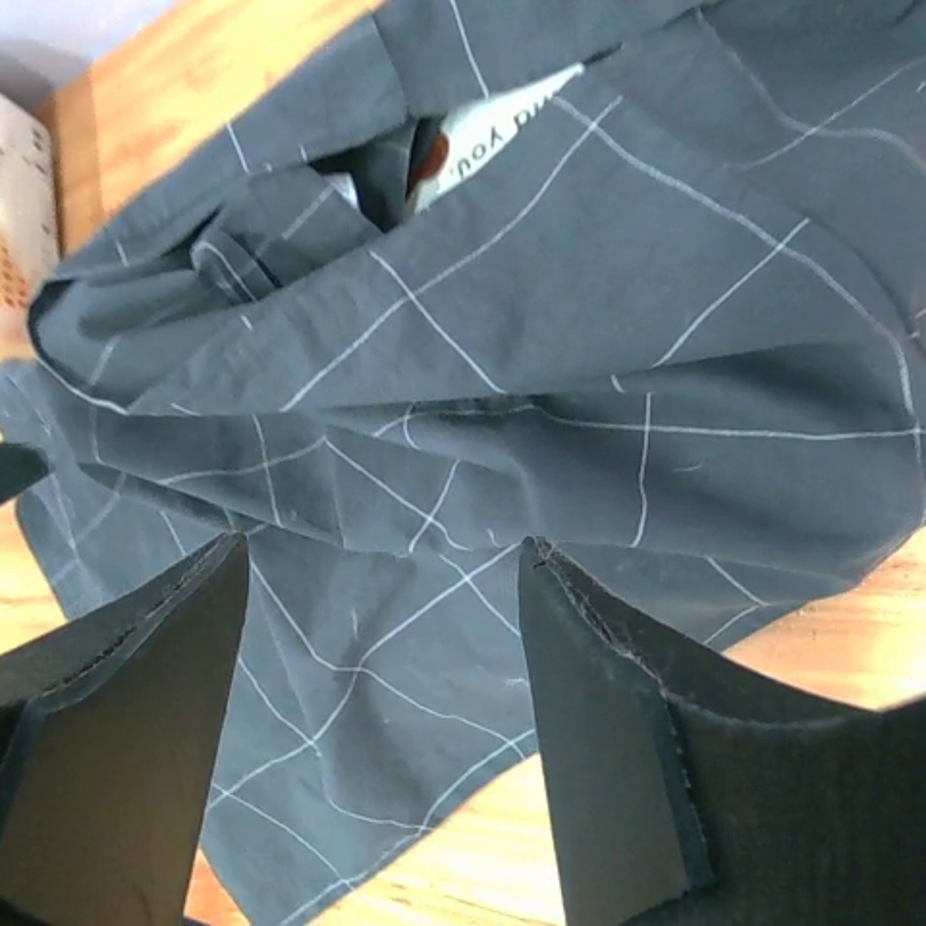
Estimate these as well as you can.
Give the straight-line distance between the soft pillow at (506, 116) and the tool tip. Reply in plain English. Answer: roughly 22.5 cm
